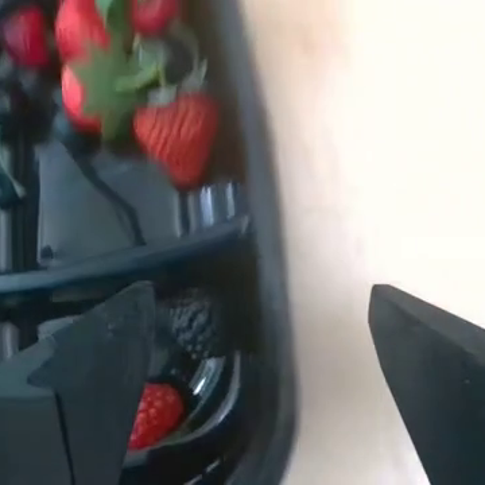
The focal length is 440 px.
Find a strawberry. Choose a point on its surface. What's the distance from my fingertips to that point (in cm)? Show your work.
Where the fingertips would meet: pixel (264, 315), depth ≈ 10.9 cm
Strawberry: pixel (162, 408), depth ≈ 15.5 cm
Ahead = object depth − fingertip depth = 15.5 − 10.9 = 4.6 cm
Right of the fingertips ≈ -3.2 cm
Down from the fingertips ≈ 4.1 cm
Total distance = √(ahead² + right² + down²) = √(4.6² + (-3.2)² + 4.1²) = 6.9 cm
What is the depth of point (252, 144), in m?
0.141
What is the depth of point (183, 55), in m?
0.167
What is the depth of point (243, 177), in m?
0.138
